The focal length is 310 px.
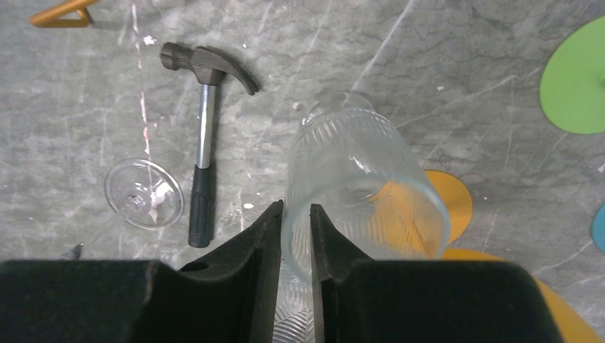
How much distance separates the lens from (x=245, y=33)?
0.673 feet

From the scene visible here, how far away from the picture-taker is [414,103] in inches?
8.44

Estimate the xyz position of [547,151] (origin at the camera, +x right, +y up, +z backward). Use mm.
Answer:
(172, 13, -220)

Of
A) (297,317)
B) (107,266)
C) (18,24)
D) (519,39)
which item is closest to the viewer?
(107,266)

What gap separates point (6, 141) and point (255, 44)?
23.2 cm

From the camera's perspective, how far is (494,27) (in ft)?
0.625

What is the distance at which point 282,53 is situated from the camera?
208mm

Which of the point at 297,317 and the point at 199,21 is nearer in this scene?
the point at 199,21

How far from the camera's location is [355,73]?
209 mm

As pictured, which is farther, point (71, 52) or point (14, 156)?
point (14, 156)

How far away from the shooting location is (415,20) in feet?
0.633

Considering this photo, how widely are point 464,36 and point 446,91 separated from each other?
0.035m

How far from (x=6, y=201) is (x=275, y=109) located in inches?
10.74

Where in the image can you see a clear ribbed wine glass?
(357, 164)

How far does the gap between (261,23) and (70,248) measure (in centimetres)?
28.6

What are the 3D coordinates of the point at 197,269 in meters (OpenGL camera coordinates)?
(-0.025, -0.022, -0.070)

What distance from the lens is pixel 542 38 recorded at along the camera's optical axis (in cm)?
19.1

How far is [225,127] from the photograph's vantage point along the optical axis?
23.4 centimetres
